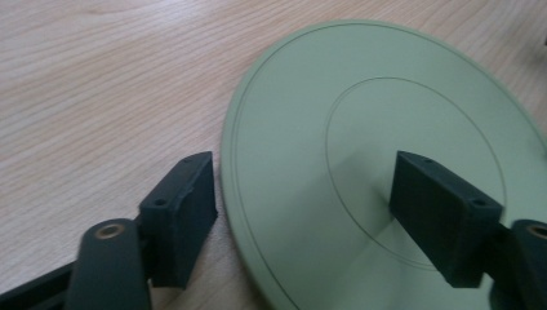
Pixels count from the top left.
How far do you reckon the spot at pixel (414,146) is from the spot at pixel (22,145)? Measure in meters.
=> about 0.144m
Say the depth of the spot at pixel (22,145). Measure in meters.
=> about 0.098m
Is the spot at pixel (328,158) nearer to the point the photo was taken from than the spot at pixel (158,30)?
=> yep
